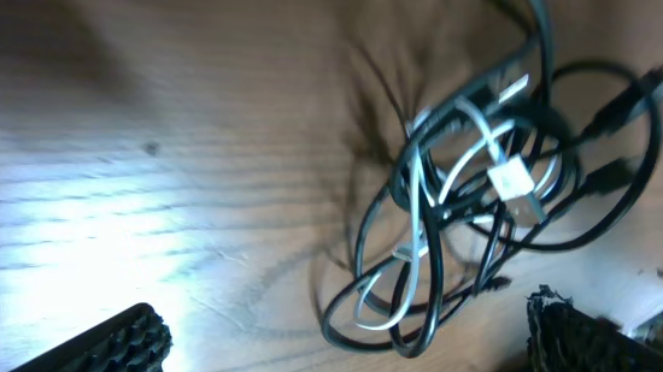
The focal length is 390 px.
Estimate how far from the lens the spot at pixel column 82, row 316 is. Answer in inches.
6.5 inches
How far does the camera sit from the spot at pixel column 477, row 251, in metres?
0.286 metres
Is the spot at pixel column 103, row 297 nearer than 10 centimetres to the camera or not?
no
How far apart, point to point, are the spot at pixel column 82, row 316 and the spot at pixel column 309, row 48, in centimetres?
14.8 centimetres
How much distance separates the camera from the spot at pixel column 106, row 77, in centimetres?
14.2 centimetres
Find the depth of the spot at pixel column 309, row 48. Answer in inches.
6.8 inches
